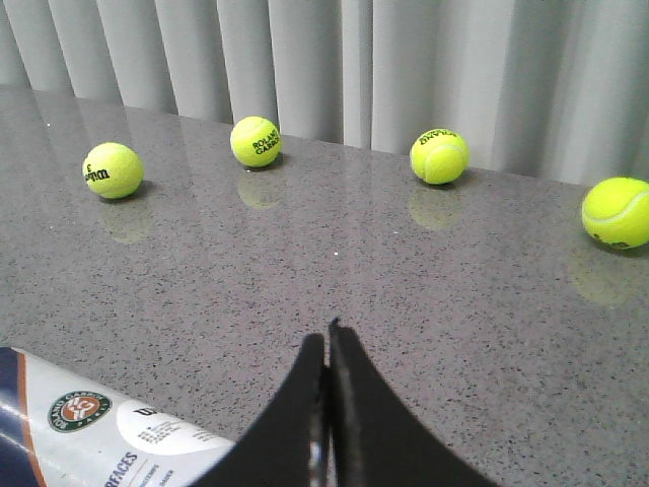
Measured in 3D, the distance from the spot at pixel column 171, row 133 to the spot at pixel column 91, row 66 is 32.4 centimeters.
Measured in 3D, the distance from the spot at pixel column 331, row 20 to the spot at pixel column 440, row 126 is 21.0 centimeters.
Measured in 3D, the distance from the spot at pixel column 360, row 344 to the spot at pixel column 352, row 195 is 51.0 centimeters.
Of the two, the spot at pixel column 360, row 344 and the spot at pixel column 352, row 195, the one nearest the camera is the spot at pixel column 360, row 344.
